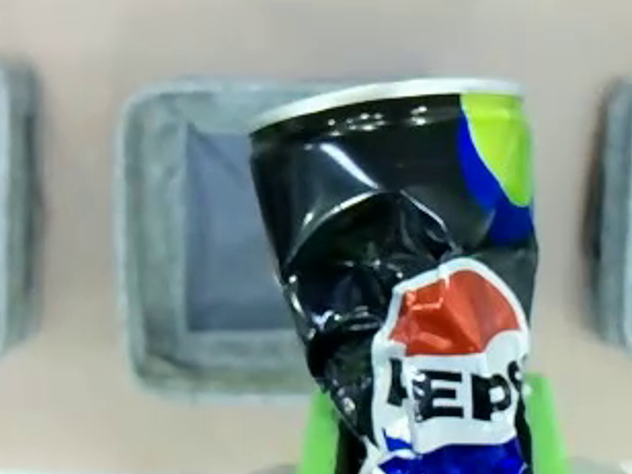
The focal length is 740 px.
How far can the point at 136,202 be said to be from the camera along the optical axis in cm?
53.2

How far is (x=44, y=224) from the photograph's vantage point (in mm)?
578

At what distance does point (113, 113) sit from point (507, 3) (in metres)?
0.323

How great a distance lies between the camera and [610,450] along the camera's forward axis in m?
0.635

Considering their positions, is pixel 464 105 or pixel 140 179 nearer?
pixel 464 105

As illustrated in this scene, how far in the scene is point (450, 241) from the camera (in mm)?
108

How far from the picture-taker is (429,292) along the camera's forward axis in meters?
0.107

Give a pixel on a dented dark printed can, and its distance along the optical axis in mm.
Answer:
(409,378), 110 mm

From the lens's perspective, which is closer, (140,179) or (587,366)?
(140,179)

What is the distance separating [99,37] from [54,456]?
1.143 feet

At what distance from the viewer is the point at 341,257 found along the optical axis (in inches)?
4.51

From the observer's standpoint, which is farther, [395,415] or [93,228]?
[93,228]

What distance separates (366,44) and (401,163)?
48.5 cm

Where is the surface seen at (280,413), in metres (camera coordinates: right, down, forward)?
(-0.031, 0.145, 0.613)

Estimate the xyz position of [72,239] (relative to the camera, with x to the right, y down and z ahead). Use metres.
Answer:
(-0.193, 0.002, 0.581)

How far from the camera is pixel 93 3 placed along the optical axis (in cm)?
55.6

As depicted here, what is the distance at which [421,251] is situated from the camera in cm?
10.9

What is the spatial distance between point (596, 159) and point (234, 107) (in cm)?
29.6
